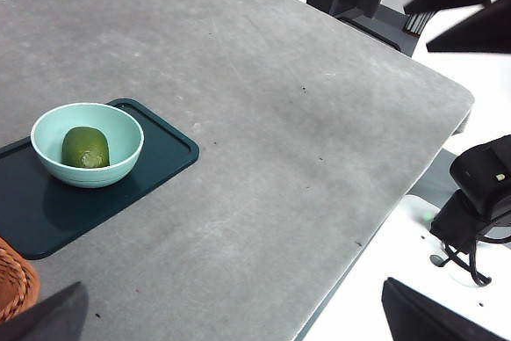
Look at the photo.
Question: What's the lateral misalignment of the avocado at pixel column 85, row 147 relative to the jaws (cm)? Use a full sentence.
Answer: The lateral move that lines the hand up with the avocado at pixel column 85, row 147 is 17.8 cm to the left.

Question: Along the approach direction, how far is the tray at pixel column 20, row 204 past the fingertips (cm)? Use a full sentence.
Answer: The tray at pixel column 20, row 204 lies ahead of the gripper tips, along the gripper axis, by 30.6 cm.

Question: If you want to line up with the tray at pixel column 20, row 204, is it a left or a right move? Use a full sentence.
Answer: Relative to my fingers, the tray at pixel column 20, row 204 is on my left.

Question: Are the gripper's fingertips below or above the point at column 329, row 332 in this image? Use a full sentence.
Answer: In the image, the gripper's fingertips are above the point at column 329, row 332.

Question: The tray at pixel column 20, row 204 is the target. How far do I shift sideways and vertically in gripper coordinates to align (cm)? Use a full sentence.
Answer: In the gripper frame, pointing the fingers straight at the tray at pixel column 20, row 204 calls for a shift of 24.0 cm to the left and 9.4 cm down.

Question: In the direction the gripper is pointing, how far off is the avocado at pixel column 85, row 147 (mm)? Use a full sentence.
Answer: The axial distance from the jaws to the avocado at pixel column 85, row 147 is 352 mm.

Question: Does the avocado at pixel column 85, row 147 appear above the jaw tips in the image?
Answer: Yes.

